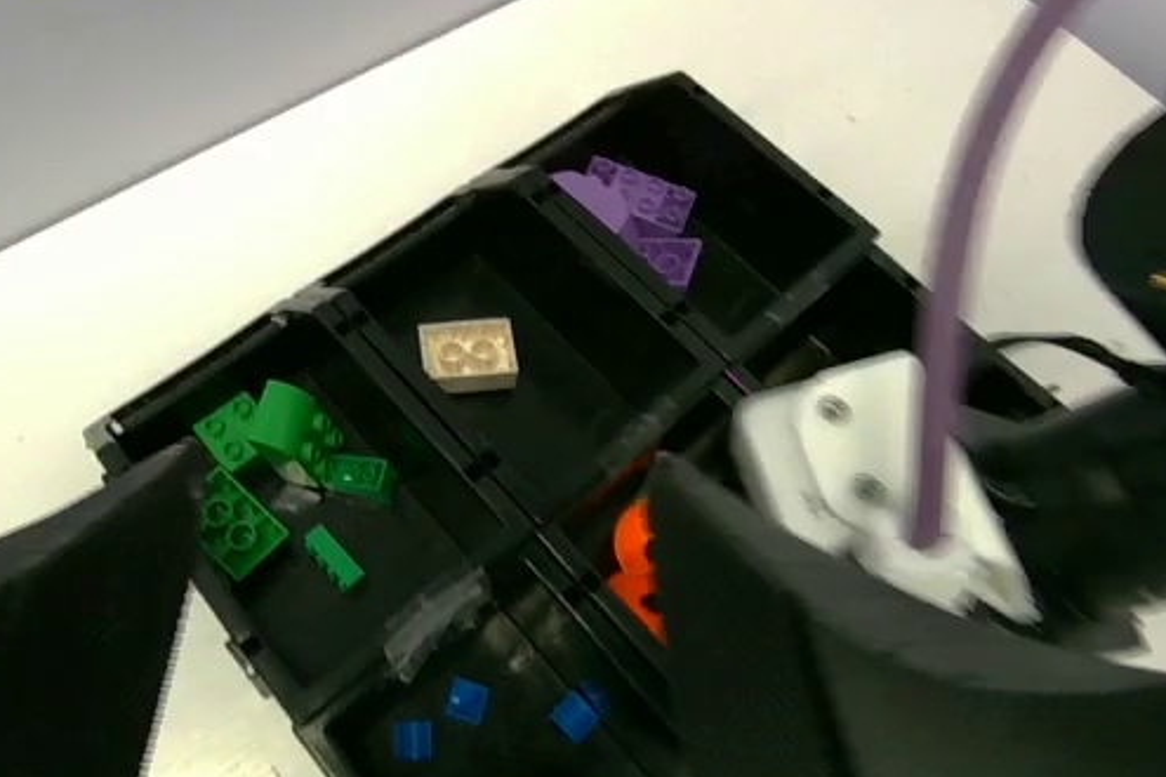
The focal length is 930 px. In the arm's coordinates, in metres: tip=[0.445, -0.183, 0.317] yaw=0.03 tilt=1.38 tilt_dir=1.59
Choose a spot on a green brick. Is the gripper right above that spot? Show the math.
Green brick: at (227, 429)
Going straight down, the gripper lands at: (390, 691)
Gap right in the image ≈ -0.084 m
Gap up in the image ≈ 0.126 m
Image right, in the arm's axes = (cos(yaw), sin(yaw)) = (cos(0.03), sin(0.03)) = (1.000, 0.030)
Image up, in the arm's axes = (-sin(yaw), cos(yaw)) = (-0.030, 1.000)
Move = gap right * image right + gap up * image up = -0.084 * (1.000, 0.030) + 0.126 * (-0.030, 1.000) = (-0.088, 0.123) m
Target = tip + move = (0.445, -0.183) + (-0.088, 0.123) = (0.357, -0.060) m
Length of the move = sqrt((-0.088)^2 + 0.123^2) = 0.151 m
Lined up (within 0.02 m)? 0.151 >= 0.02, so no
